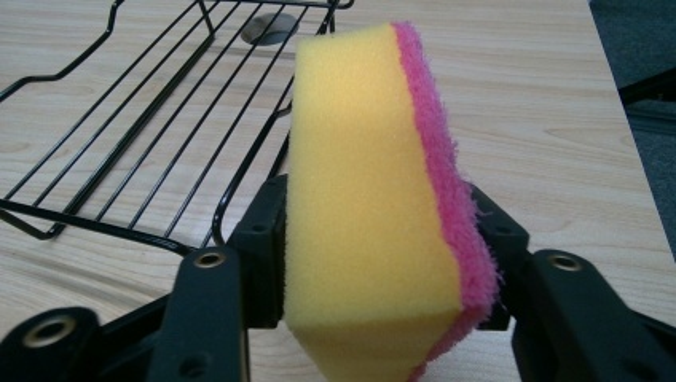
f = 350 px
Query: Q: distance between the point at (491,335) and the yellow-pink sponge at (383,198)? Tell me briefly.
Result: Just about 12.7 cm.
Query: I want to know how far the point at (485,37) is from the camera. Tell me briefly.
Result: Roughly 25.9 cm.
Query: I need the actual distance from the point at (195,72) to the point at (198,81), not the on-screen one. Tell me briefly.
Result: Best guess: 1.8 cm.
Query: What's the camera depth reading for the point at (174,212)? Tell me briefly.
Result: Depth: 19.1 cm.
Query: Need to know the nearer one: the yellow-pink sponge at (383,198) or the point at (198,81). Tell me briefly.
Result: The yellow-pink sponge at (383,198) is the nearer one.
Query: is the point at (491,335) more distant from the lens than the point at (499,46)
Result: no
